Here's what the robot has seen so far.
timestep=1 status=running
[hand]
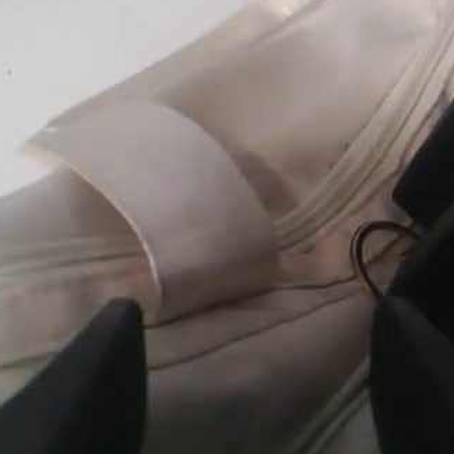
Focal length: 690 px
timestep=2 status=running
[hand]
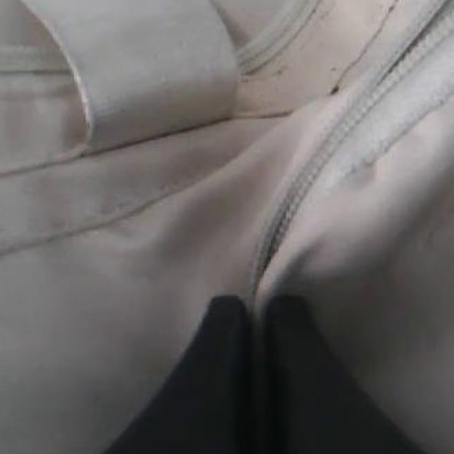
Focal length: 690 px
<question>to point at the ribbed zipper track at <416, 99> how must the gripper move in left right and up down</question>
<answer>Right: 3.4 cm and up: 3.4 cm</answer>
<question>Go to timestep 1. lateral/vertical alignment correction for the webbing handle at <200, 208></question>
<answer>Left: 1.2 cm and up: 1.0 cm</answer>
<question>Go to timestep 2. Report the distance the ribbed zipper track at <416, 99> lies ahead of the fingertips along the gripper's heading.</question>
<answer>3.8 cm</answer>
